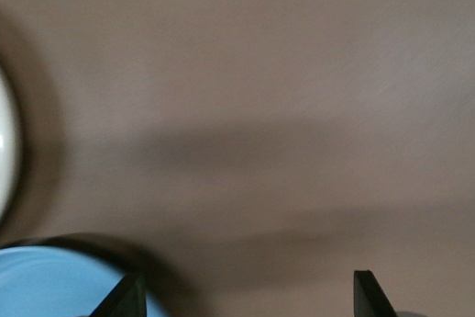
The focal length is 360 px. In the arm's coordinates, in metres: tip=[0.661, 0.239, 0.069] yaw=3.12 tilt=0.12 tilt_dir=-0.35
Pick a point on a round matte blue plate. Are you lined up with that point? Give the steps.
Round matte blue plate: at (34, 288)
Going straight down, the gripper lands at: (269, 227)
Gap right in the picture ≈ -0.166 m
Gap up in the picture ≈ -0.044 m
Picture right, in the arm's axes = (cos(yaw), sin(yaw)) = (cos(3.12), sin(3.12)) = (-1.000, 0.022)
Picture up, in the arm's axes = (-sin(yaw), cos(yaw)) = (-0.022, -1.000)
Move = gap right · picture right + gap up · picture up = -0.166 · (-1.000, 0.022) + (-0.044) · (-0.022, -1.000) = (0.167, 0.040) m
New position = tip + move = (0.661, 0.239) + (0.167, 0.040) = (0.828, 0.279) m
Distance to move = √(0.167² + 0.040²) = 0.172 m
Lined up (within 0.02 m)? 0.172 ≥ 0.02, so no
